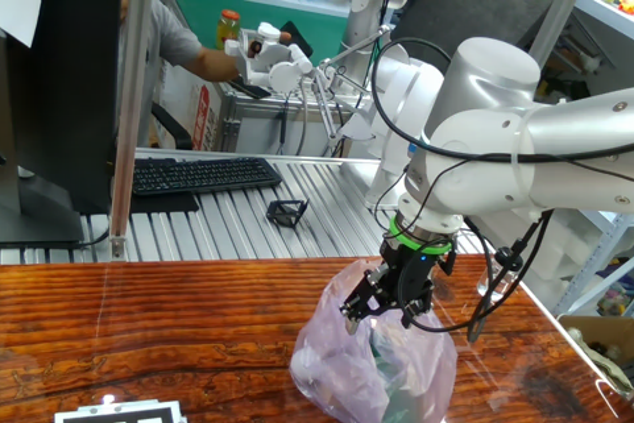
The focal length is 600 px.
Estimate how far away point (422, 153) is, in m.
0.730
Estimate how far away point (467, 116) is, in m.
0.543
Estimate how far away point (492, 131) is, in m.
0.521
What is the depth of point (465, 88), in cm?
65.7
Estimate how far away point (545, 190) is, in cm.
49.6
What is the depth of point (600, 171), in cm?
45.2
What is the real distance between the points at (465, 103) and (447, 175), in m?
0.138
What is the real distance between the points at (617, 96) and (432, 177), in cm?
17.8
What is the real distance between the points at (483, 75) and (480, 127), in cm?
13.2
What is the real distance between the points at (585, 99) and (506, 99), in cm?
12.8
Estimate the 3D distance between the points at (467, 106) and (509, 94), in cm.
6.0
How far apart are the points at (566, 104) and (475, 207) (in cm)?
11.8
